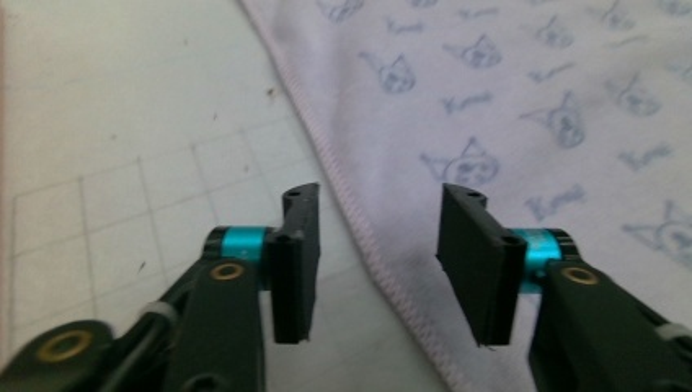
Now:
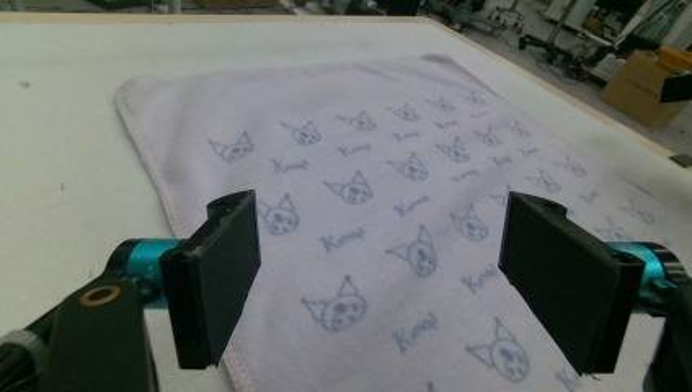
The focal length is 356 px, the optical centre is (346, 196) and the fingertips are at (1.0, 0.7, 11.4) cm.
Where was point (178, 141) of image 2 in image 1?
[286, 2]
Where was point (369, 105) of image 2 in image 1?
out of view
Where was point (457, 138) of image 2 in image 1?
[617, 2]
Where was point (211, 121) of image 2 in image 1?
out of view
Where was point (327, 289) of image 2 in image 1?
[449, 149]
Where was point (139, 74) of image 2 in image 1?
out of view
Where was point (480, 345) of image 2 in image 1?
[644, 225]
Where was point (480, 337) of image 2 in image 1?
[644, 217]
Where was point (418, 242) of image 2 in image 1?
[562, 109]
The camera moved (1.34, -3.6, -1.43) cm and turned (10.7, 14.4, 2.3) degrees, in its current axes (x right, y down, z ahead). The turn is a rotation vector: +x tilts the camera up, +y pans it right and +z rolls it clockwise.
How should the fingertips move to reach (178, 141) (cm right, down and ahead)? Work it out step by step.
Match in image 1: (286, 2)
Lens distortion: small
Corrected for the turn = (286, 2) rotated by (-10.7, -14.4, -2.3) degrees = (190, 74)
Parallax in y = 74 − 141 = -67 px
Pixels from centre = 74 − 196 = -122 px
Depth = (focal length × move down − pixels from centre × move ahead) ÷ parallax = (356 × (-3.6) − (-122) × (-1.43)) ÷ (-67) = (-1281.6 − 174.46) ÷ (-67) = -1456.06 ÷ (-67) = 21.7 cm
Right of the camera = (x − centre x) × depth ÷ focal length = (178 − 346) × 21.7 ÷ 356 = -10.2 cm
Down from the camera = (y − centre y) × depth ÷ focal length = (141 − 196) × 21.7 ÷ 356 = -3.4 cm
Offset = (right, down, depth) − fingertips = (-10.2, -3.4, 21.7) − (1.0, 0.7, 11.4) = (-11.2, -4.1, 10.3) cm
If I closed now, would that point be between the fingertips? no
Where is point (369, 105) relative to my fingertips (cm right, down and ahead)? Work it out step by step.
Match in image 1: out of view, so can't triangulate
Depth by eye ≈ 30.9 cm
Right of the camera = (x − centre x) × depth ÷ focal length = (369 − 346) × 30.9 ÷ 356 = 2.0 cm
Down from the camera = (y − centre y) × depth ÷ focal length = (105 − 196) × 30.9 ÷ 356 = -7.9 cm
Offset = (right, down, depth) − fingertips = (2.0, -7.9, 30.9) − (1.0, 0.7, 11.4) = (1.0, -8.6, 19.5) cm
If I closed now, would that point be between the fingertips? no
